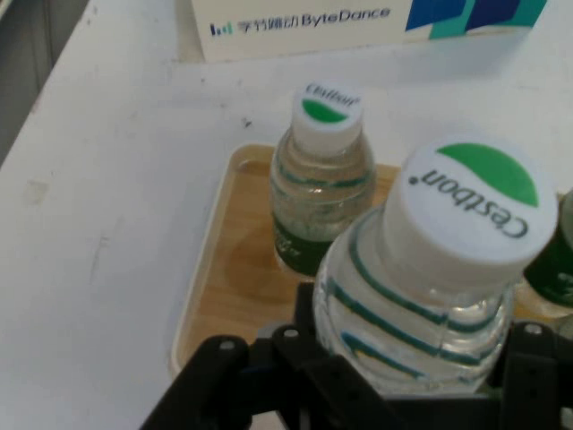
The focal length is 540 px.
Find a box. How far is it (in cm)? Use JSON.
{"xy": [237, 29], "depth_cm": 45.4}
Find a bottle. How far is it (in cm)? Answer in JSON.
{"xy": [323, 169], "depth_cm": 25.7}
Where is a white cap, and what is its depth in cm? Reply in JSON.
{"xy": [327, 109], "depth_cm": 23.5}
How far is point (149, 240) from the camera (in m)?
0.416
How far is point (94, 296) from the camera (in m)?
0.398
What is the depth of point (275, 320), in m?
0.385
